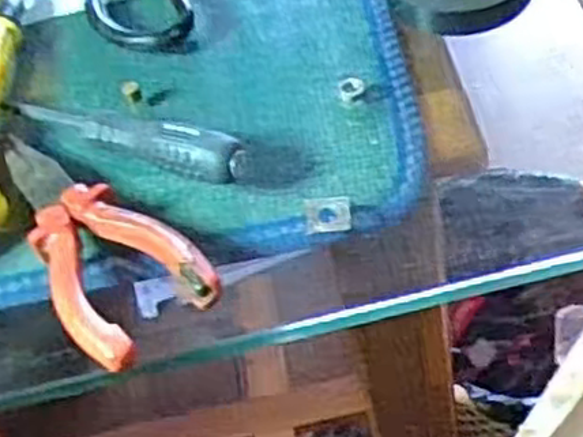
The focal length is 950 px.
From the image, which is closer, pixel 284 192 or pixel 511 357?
pixel 284 192

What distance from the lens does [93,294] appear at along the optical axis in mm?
378

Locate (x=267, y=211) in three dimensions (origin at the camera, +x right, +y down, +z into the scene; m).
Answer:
(-0.010, -0.003, 0.393)

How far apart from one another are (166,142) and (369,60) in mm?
106

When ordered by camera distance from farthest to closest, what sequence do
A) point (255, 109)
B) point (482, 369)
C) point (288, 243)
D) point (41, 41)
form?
1. point (482, 369)
2. point (41, 41)
3. point (255, 109)
4. point (288, 243)

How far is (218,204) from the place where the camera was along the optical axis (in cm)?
39.8

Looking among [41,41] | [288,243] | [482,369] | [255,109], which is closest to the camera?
[288,243]

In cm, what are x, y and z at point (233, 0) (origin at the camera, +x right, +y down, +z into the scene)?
(-2.9, -11.0, 47.9)

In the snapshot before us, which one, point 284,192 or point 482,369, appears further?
point 482,369

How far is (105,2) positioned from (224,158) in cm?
15.8

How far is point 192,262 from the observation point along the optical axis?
34.8 cm

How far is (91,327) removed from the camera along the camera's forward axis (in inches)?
13.25

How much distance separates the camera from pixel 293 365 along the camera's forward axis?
928 mm

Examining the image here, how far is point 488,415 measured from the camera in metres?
0.801

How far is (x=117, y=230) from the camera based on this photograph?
0.369m

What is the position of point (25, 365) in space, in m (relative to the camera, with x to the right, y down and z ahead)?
(-0.097, 0.054, 0.355)

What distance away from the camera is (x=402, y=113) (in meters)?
0.412

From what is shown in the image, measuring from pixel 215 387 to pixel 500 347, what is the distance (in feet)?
1.001

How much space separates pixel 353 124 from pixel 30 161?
138 mm

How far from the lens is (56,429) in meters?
0.724

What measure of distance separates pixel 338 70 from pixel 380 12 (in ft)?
0.145

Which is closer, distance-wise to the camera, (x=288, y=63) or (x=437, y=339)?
(x=288, y=63)
